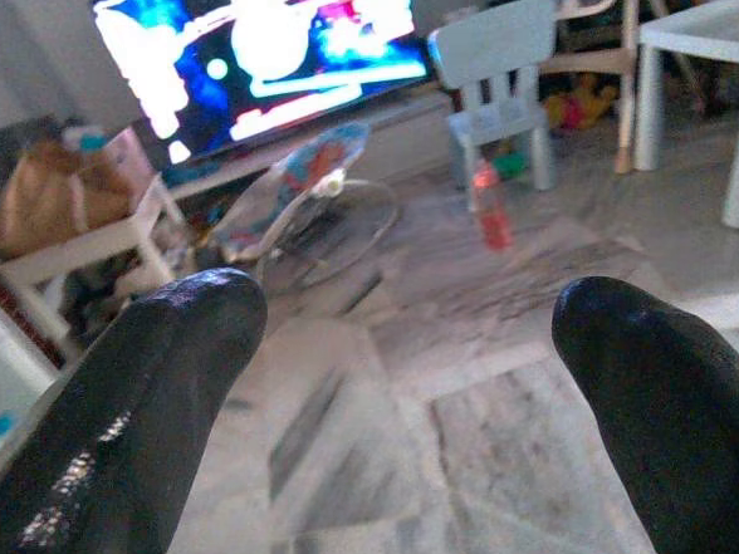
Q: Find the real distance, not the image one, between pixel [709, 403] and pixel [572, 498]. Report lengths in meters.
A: 0.954
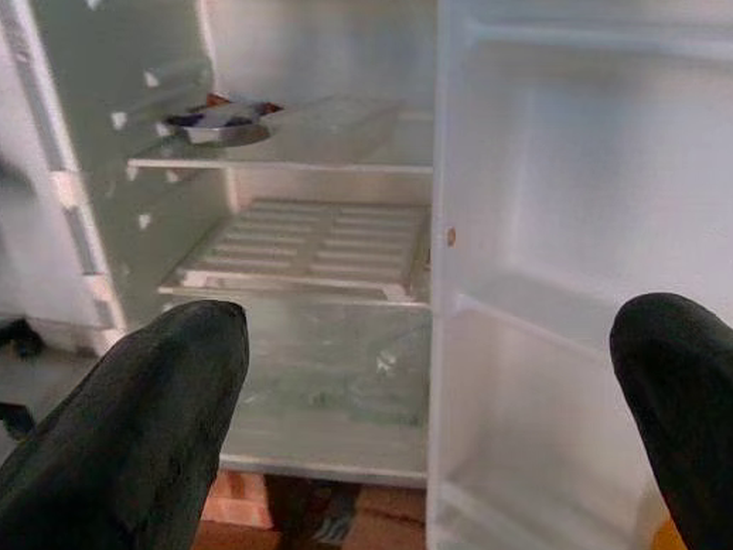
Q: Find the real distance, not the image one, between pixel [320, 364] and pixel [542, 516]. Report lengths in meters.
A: 0.378
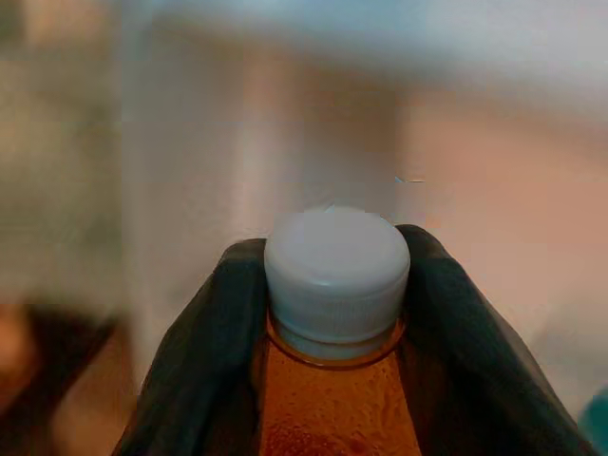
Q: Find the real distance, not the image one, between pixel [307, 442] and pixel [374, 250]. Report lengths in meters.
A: 0.044
